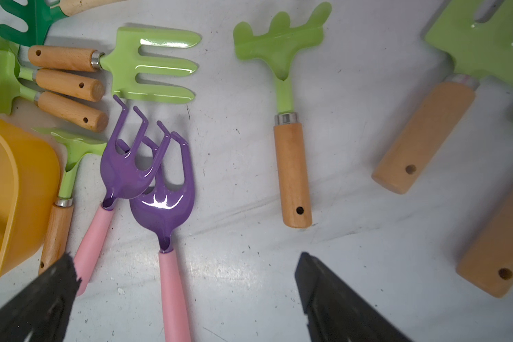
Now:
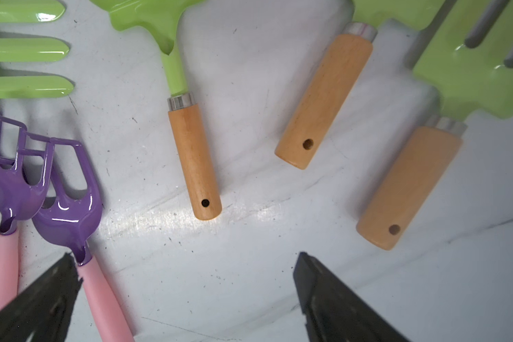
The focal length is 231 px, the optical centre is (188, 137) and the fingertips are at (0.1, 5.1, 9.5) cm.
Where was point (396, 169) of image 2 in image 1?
[502, 213]
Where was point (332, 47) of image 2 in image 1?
[433, 92]
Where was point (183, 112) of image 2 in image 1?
[291, 126]
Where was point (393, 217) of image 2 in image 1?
[502, 261]
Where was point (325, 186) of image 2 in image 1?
[419, 221]
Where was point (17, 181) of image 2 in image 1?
[127, 166]
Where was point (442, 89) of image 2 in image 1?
out of view
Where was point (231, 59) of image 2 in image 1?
[333, 92]
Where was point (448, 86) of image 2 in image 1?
out of view
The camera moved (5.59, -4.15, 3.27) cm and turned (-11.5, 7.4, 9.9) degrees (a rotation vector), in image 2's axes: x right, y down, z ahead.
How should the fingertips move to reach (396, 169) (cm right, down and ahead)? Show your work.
In image 1: (502, 213)
Lens distortion: small
Corrected for the turn = (502, 213) rotated by (11.5, -7.4, -9.9) degrees = (428, 114)
Parallax in y = 114 - 169 = -55 px
Pixels from centre = 114 - 137 = -23 px
Depth = (focal length * move down - pixels from centre * move ahead) / parallax = (231 * (-4.15) - (-23) * 3.27) / (-55) = (-958.65 - (-75.21)) / (-55) = -883.44 / (-55) = 16.1 cm
Right of the camera = (x - centre x) * depth / focal length = (396 - 188) * 16.1 / 231 = 14.5 cm
Down from the camera = (y - centre y) * depth / focal length = (169 - 137) * 16.1 / 231 = 2.2 cm
From the fingertips = (right, down, depth) - fingertips = (14.5, 2.2, 16.1) - (0.1, 5.1, 9.5) = (14.4, -2.9, 6.6) cm
If I closed now, would that point be between the fingertips? no
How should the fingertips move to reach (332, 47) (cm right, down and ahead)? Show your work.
In image 1: (433, 92)
Lens distortion: small
Corrected for the turn = (433, 92) rotated by (11.5, -7.4, -9.9) degrees = (378, 12)
Parallax in x = 378 - 332 = 46 px
Pixels from centre = 378 - 188 = 190 px
Depth = (focal length * move right - pixels from centre * move ahead) / parallax = (231 * 5.59 - 190 * 3.27) / 46 = (1291.29 - 621.3) / 46 = 669.99 / 46 = 14.6 cm
Right of the camera ≈ 9.1 cm
Down from the camera ≈ -5.3 cm
From the fingertips = (right, down, depth) - fingertips = (9.1, -5.3, 14.6) - (0.1, 5.1, 9.5) = (9.0, -10.4, 5.1) cm
If I closed now, would that point be between the fingertips? no
